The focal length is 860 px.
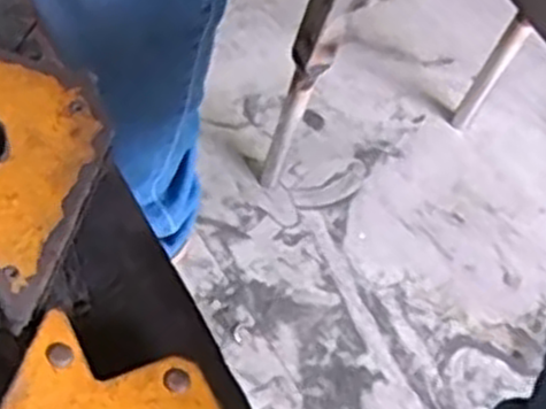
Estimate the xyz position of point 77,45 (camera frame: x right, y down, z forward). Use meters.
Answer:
(-0.106, -0.087, 0.461)

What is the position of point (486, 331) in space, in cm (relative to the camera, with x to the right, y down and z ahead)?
(18.4, 11.5, 83.0)

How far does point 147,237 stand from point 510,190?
0.655m

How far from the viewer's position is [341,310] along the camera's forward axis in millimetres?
802

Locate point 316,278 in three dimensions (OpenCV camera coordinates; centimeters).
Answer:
(3.6, 6.9, 81.6)

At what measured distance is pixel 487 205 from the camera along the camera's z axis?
0.905 m

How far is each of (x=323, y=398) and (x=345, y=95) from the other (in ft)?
1.110

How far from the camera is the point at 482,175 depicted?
3.031ft

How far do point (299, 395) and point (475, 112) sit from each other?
375mm

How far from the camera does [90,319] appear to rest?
308 millimetres

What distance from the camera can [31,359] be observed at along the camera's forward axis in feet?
0.900

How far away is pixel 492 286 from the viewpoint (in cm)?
85.8

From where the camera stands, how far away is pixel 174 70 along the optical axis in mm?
506

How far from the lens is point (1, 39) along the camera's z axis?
0.369 metres

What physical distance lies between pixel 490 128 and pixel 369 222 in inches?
7.18

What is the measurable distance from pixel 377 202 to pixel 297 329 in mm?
167

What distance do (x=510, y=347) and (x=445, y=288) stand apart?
0.243 feet

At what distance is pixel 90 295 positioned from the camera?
313 millimetres
